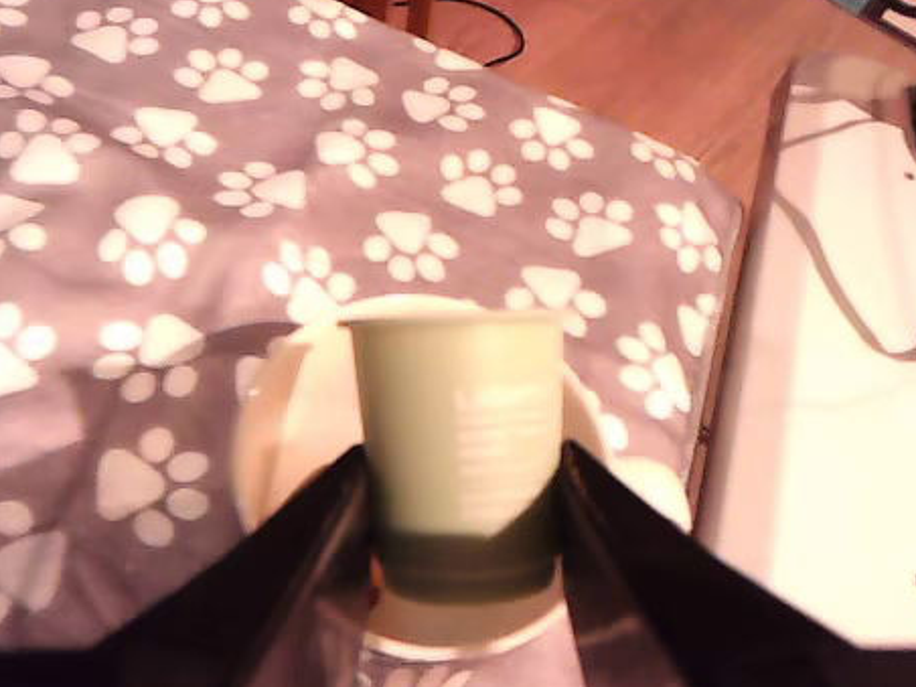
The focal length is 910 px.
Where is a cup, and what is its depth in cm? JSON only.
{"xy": [461, 388], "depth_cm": 10.9}
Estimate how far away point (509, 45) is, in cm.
162.9
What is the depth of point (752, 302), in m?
0.334
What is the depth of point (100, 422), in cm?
26.0
